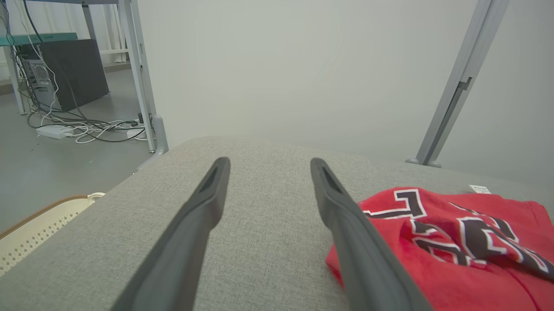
Distance of pixel (228, 62) relative to pixel (282, 287) in centimeters?
66.6

Figure out the depth difference between pixel (368, 140) and the closer pixel (476, 265)
Give it in centimeters.
54.2

Which is the more distant of pixel (282, 287) and pixel (251, 61)?
pixel (251, 61)

Pixel (476, 265) and pixel (201, 78): distance in centimeters?
79.2

Say the depth of pixel (201, 78). Give it in centimeters.
74.0

Depth estimate for pixel (228, 62), please. Give it in centimeters.
68.8

From the camera, how far is pixel (348, 91) in centimeters?
63.0

What is the true 3D distance from pixel (251, 61) to pixel (348, 91) in centimeters?
31.1

